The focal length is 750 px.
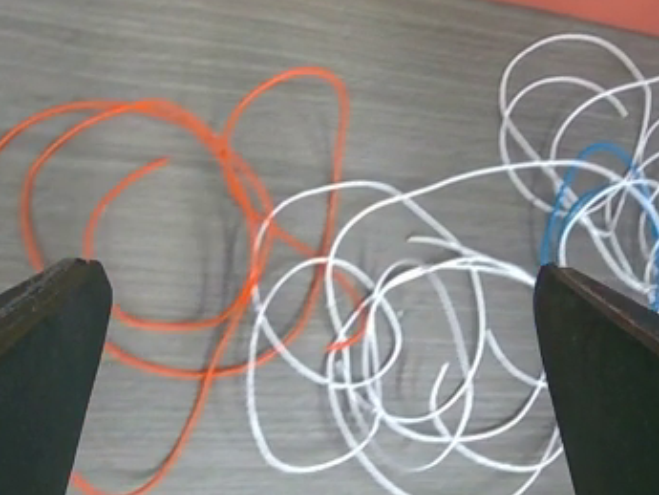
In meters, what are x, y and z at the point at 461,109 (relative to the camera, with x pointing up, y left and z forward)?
(0.066, -0.064, 0.358)

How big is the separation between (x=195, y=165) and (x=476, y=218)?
135 millimetres

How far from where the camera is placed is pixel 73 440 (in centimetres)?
13.4

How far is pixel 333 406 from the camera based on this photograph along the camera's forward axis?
1.075 feet

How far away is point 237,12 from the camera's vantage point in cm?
32.6

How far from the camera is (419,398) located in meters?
0.343

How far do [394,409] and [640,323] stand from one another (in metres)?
0.241

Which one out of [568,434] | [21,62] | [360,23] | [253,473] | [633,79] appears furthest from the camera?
[633,79]

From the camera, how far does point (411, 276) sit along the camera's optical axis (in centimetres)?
33.8

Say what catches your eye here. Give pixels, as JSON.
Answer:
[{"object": "orange cable", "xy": [169, 325]}]

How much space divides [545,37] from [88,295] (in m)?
0.304

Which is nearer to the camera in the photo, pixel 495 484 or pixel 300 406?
pixel 300 406

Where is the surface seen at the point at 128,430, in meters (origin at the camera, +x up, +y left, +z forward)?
(-0.073, 0.080, 0.304)

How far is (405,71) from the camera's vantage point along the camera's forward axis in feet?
1.148

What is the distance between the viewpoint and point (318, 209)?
333 millimetres

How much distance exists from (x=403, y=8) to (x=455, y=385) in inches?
7.02

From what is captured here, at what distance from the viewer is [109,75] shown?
0.308 metres

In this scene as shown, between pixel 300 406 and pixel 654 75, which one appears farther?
pixel 654 75
